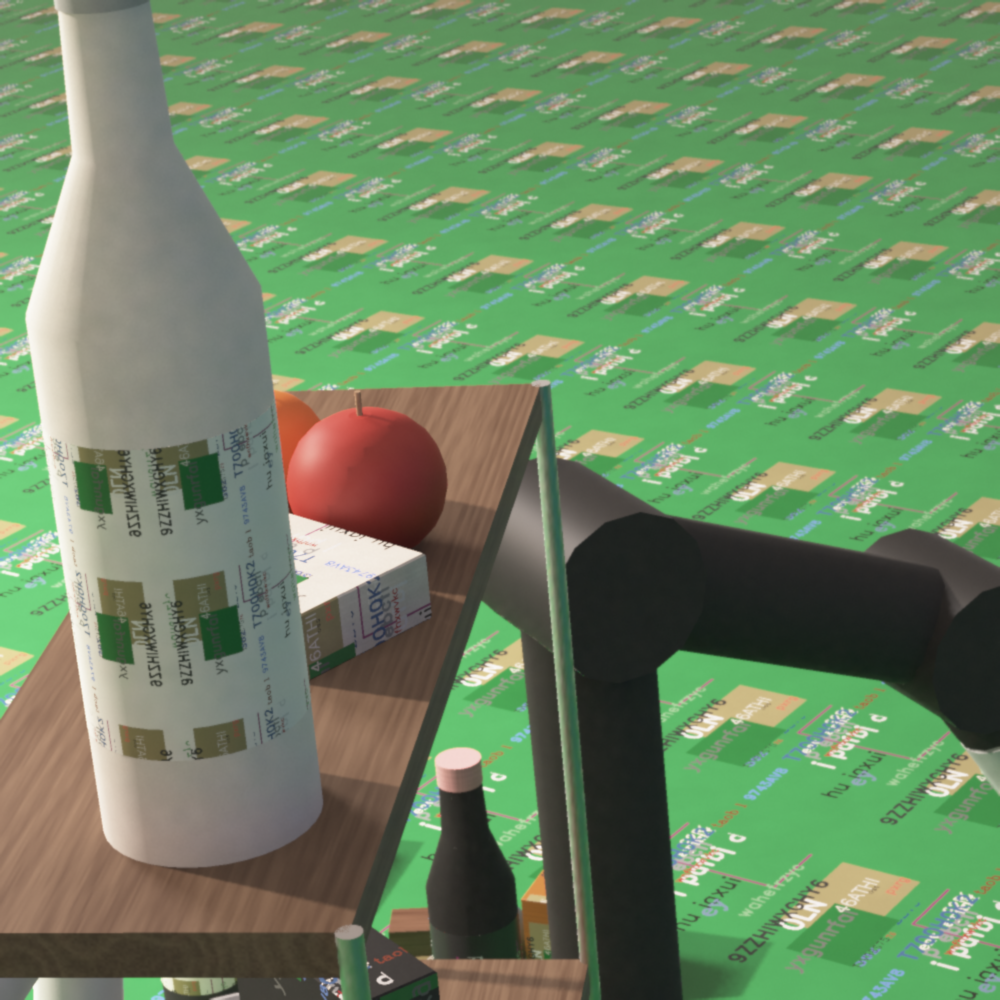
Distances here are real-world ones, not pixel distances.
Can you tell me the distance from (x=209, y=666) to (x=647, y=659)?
670 millimetres

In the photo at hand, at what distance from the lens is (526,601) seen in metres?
1.602

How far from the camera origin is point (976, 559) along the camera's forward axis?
5.977ft

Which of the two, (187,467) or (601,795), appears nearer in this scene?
(187,467)

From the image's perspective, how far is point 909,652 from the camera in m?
1.768

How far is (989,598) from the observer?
1773 mm

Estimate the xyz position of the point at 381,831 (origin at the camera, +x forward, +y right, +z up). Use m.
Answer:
(1.010, -0.040, -0.112)

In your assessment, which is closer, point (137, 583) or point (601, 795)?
point (137, 583)

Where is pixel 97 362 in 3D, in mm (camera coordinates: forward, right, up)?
(932, -125, 43)

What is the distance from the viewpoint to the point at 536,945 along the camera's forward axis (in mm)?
2099

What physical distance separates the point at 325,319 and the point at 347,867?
257.2cm

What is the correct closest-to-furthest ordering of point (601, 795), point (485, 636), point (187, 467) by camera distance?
point (187, 467) → point (601, 795) → point (485, 636)

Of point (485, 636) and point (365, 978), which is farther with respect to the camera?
point (485, 636)

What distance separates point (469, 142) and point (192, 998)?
2294 millimetres

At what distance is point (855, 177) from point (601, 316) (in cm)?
58.7

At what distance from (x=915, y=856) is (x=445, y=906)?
447 mm

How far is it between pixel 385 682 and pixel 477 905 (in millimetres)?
869

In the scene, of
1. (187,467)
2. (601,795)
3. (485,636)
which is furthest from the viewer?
(485,636)

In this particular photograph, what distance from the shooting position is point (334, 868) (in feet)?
3.245

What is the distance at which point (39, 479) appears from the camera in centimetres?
312.8

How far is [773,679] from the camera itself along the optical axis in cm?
254.7

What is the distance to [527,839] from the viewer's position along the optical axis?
7.623 feet

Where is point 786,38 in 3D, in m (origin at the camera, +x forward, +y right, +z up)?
(4.599, 0.440, 0.709)
